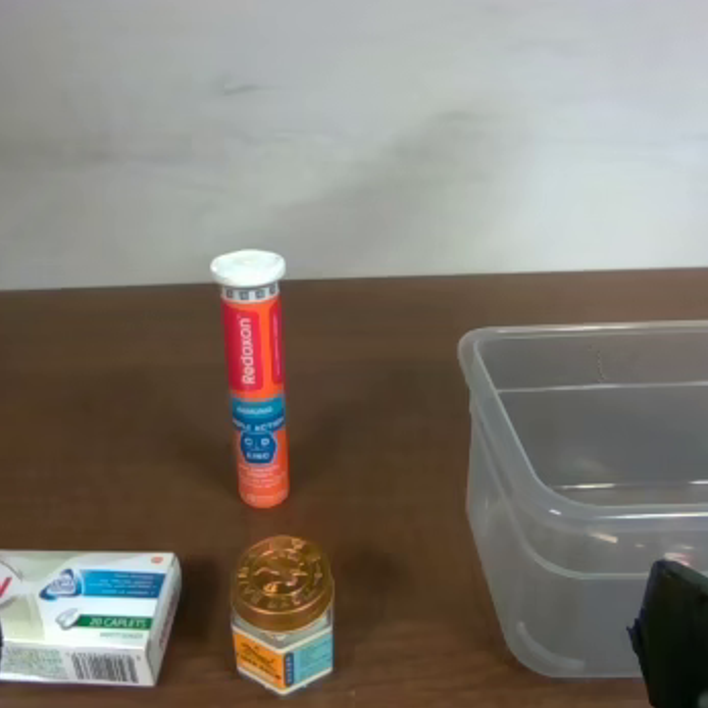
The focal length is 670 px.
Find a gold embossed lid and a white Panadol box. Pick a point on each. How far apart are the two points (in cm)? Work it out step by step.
Gold embossed lid: pixel (284, 590), depth ~ 24.5 cm
White Panadol box: pixel (84, 602), depth ~ 26.6 cm
Difference in the image plane ~ 8.3 cm
Depth difference = 26.6 - 24.5 = 2.1 cm
Distance = sqrt(difference in the image plane**2 + depth difference**2) = sqrt(8.3**2 + 2.1**2) = 8.6 cm
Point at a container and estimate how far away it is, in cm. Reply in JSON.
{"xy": [247, 270], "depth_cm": 29.0}
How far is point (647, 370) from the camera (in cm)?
32.7
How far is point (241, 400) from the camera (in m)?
0.323
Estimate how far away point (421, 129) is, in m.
0.566
